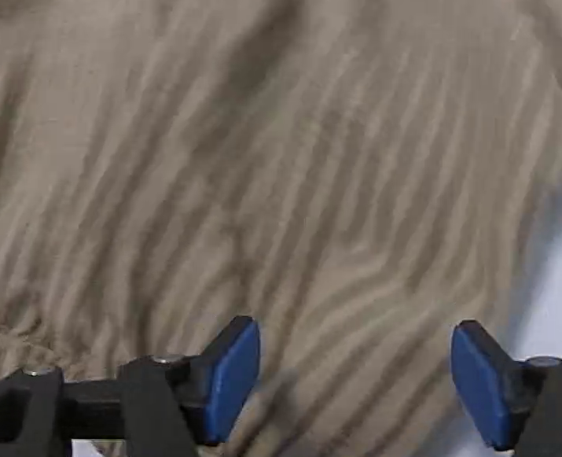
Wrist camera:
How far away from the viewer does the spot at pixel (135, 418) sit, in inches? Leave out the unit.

3.2

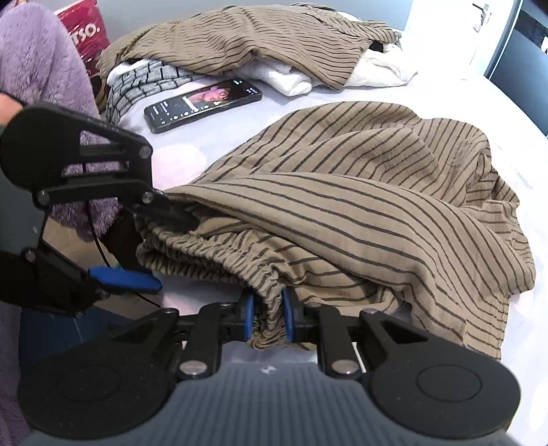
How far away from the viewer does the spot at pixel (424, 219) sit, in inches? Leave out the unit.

7.0

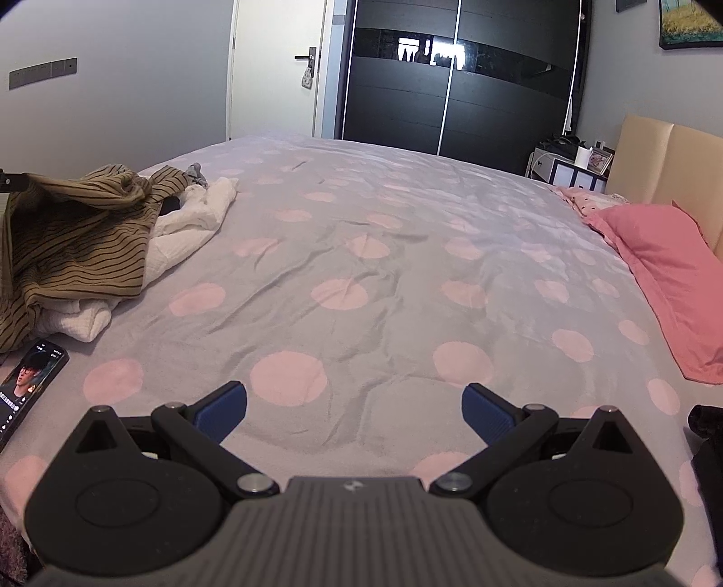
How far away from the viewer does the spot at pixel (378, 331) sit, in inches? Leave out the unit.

14.8

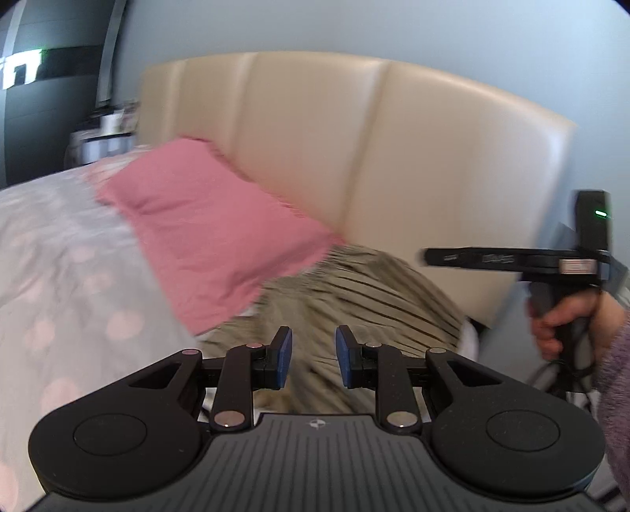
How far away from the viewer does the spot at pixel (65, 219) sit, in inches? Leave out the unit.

24.7

